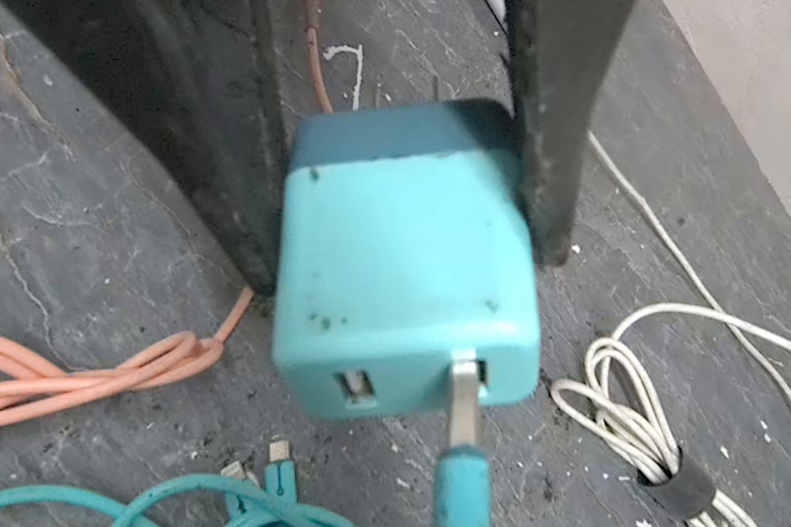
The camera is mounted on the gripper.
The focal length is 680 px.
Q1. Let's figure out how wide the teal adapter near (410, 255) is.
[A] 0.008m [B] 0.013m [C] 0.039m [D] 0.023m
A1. [C] 0.039m

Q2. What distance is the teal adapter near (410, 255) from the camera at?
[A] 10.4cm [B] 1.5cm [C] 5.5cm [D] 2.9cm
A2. [A] 10.4cm

